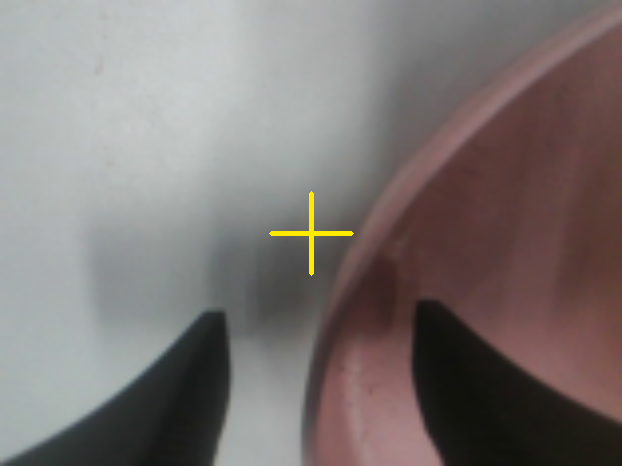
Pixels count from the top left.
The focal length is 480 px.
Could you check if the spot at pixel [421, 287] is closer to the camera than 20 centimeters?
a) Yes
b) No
a

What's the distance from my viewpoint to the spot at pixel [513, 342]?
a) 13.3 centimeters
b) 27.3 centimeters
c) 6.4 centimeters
a

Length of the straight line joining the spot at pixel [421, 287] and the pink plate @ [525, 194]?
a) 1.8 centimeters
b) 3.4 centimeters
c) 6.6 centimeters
b

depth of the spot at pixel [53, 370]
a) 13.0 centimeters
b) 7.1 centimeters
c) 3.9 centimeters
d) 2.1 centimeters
a

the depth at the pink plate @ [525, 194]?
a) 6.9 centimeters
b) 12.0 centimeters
b

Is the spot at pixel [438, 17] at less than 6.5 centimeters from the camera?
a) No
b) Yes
a

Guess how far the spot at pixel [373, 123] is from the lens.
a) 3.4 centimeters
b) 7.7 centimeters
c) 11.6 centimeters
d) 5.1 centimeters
c

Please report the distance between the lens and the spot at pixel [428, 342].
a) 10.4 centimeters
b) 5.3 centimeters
a

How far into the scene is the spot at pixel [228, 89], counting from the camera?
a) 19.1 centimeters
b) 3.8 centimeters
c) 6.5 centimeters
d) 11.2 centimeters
d

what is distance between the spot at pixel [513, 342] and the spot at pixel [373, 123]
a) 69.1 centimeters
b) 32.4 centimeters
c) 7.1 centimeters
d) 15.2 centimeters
c

